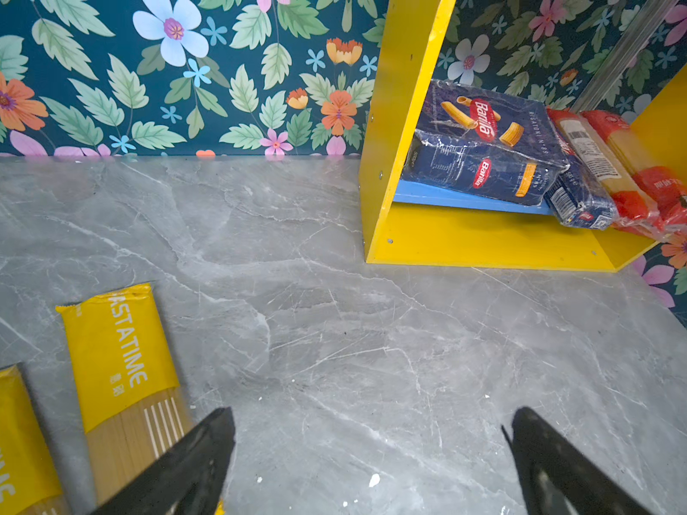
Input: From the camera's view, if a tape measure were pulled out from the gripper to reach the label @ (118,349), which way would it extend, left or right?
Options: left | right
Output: left
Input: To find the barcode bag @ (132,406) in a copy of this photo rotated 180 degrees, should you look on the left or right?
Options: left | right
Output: right
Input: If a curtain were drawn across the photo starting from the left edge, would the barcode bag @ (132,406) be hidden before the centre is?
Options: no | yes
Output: yes
